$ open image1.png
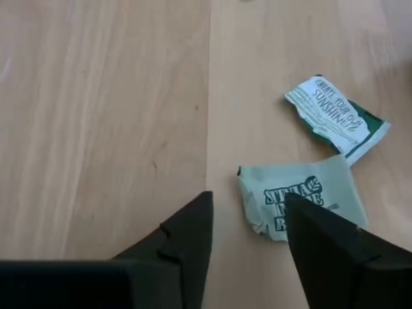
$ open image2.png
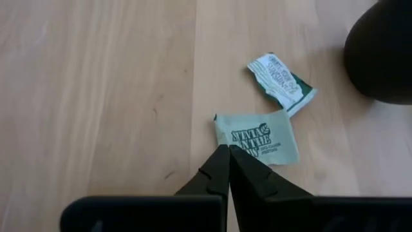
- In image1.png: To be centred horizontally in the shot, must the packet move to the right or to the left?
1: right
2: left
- 2
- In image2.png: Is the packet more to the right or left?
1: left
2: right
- 2
